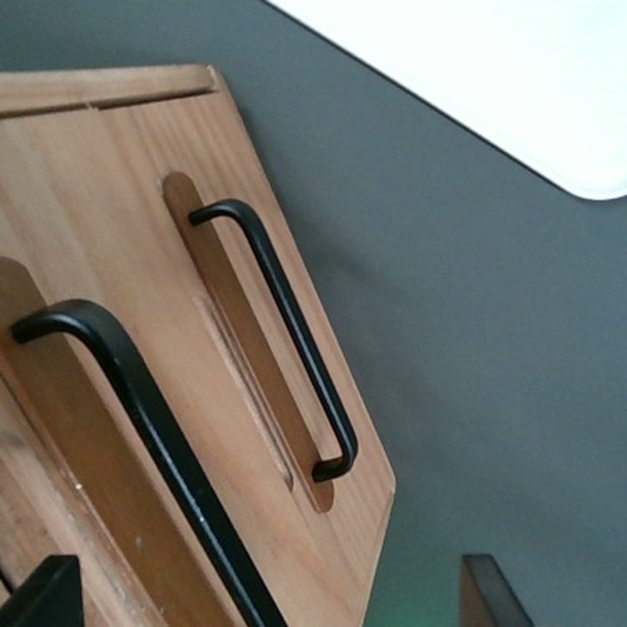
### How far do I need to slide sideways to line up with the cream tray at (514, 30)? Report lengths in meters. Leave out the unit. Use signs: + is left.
-0.128

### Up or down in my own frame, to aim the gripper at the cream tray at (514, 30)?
up

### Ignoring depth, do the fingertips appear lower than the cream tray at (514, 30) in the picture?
Yep

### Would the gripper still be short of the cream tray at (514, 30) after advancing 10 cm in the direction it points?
Yep

